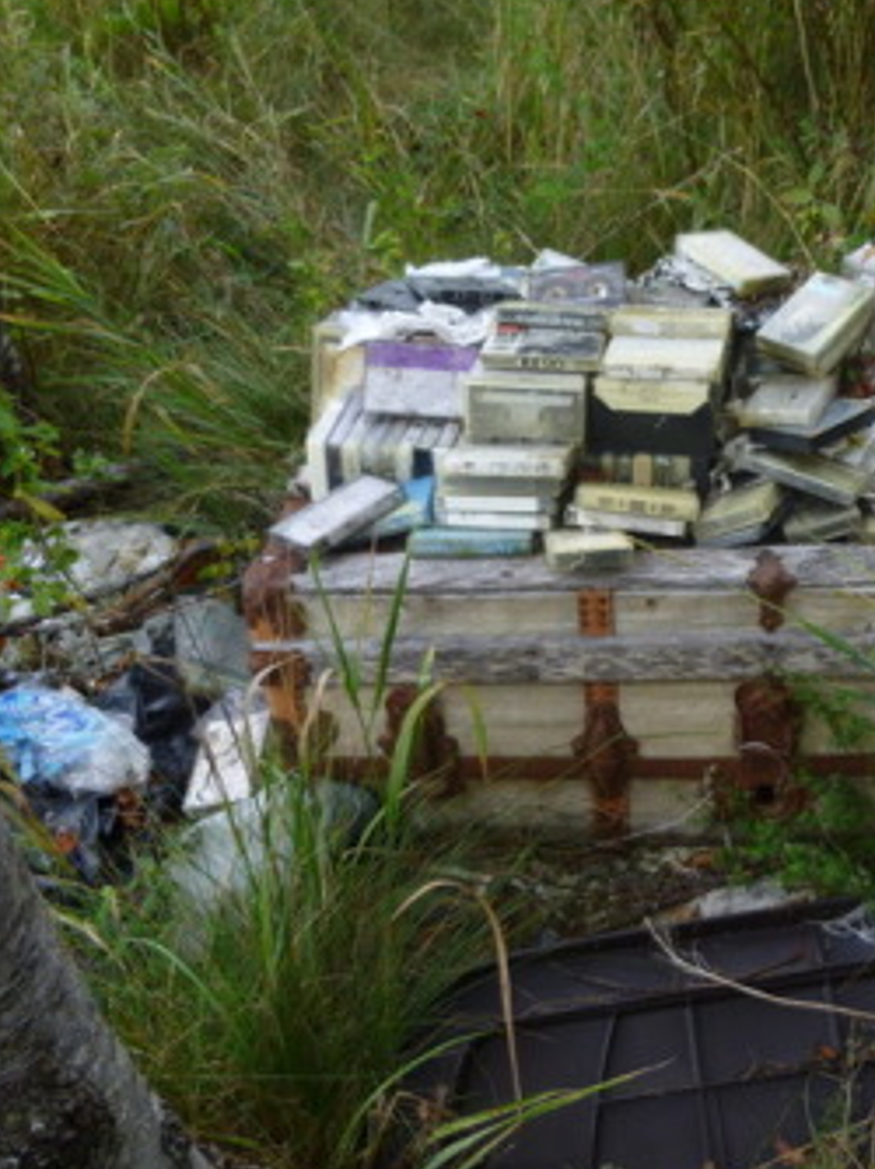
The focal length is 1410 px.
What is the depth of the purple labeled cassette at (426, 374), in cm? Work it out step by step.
Edge pixels: (363, 360), (476, 360)
True size ≈ 22.4 cm
Size in pixels = 476 - 363 = 113 px
Depth = focal length · true size / size in pixels = 1410 · 22.4 / 113 = 279.5 cm
